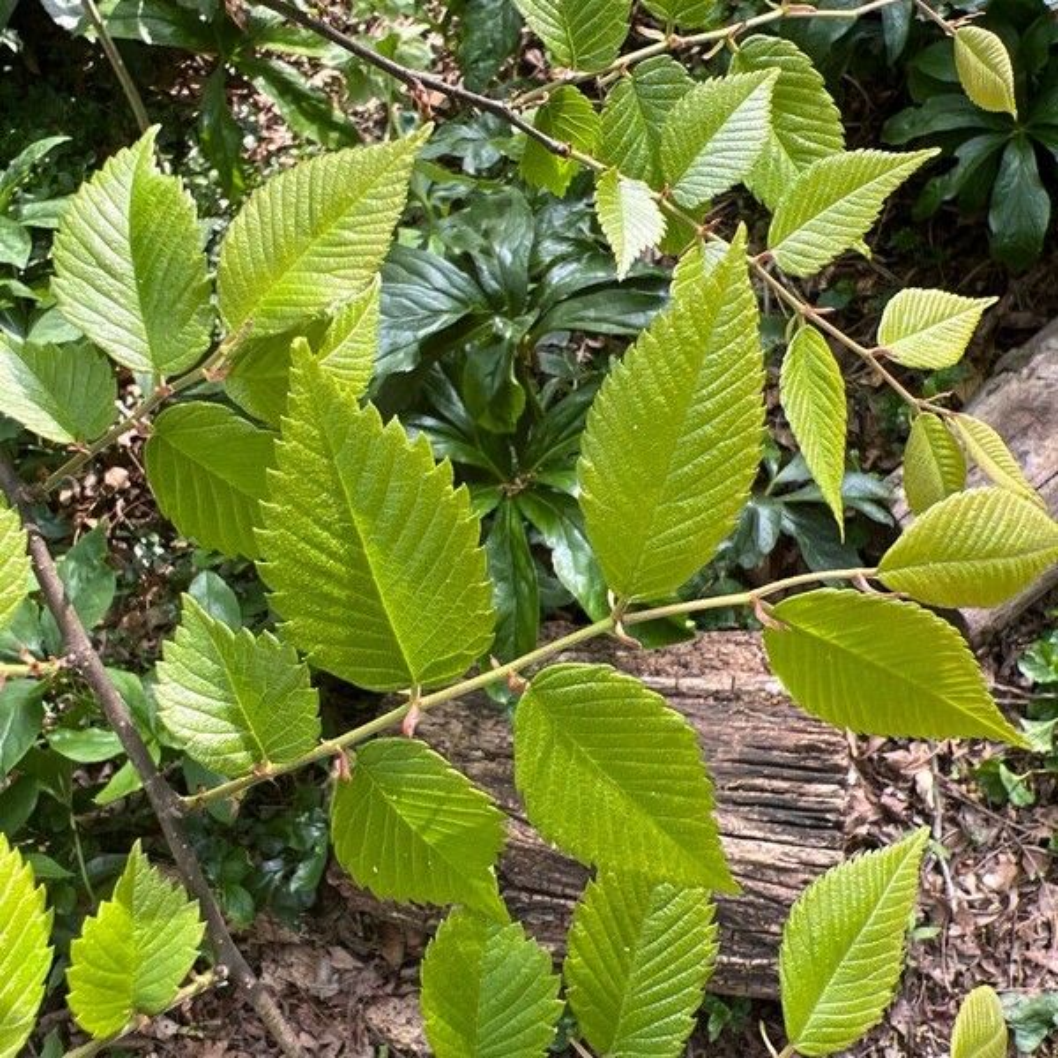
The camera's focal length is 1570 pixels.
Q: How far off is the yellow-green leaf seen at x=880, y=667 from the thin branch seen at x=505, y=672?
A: About 9.4 centimetres.
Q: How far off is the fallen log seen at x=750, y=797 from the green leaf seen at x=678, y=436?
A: About 79.5 centimetres.
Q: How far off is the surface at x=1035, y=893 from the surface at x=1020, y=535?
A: About 105.0 centimetres.
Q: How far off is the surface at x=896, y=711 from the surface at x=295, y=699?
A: About 15.6 centimetres.
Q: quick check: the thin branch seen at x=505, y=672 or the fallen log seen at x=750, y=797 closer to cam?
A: The thin branch.
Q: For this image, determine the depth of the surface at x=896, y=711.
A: About 39.6 centimetres.
